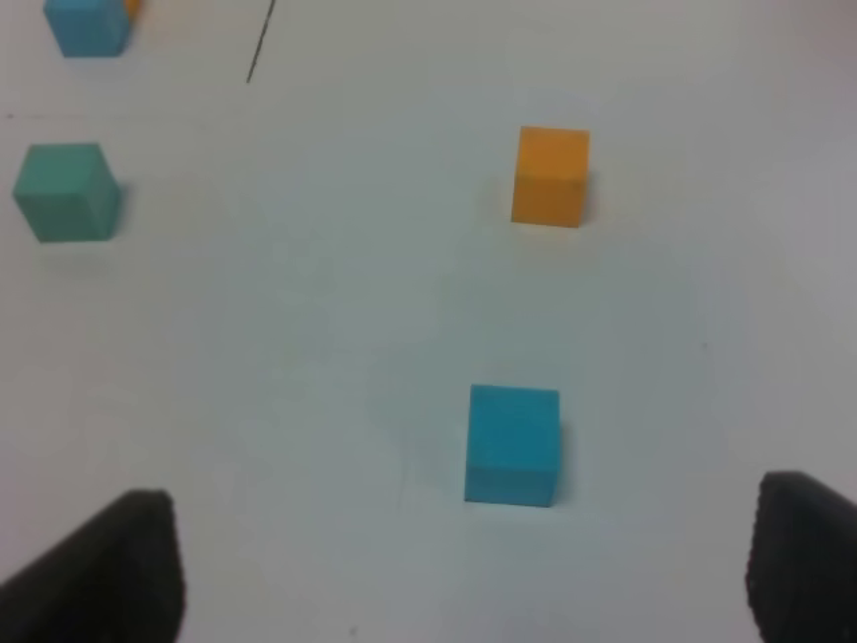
the orange cube at [552, 176] major axis length = 56 millimetres.
the teal-green cube at [66, 192] width estimate = 63 millimetres.
gripper opening for the orange cube at [552, 176] = 40 millimetres.
